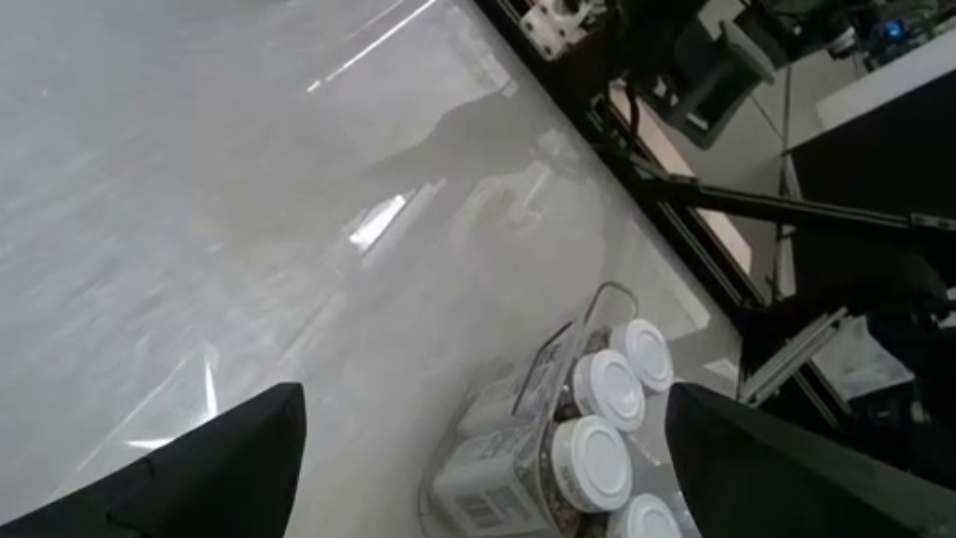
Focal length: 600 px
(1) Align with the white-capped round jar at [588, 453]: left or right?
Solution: Right.
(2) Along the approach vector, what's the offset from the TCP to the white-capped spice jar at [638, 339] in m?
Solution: 0.226 meters.
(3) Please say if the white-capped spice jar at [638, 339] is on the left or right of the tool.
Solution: Right.
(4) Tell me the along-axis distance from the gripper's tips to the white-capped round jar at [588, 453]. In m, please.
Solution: 0.146 meters.
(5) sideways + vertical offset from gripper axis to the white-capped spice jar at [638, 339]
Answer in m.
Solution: Right: 0.106 meters, down: 0.081 meters.
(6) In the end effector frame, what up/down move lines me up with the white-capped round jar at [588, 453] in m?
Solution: Down: 0.105 meters.
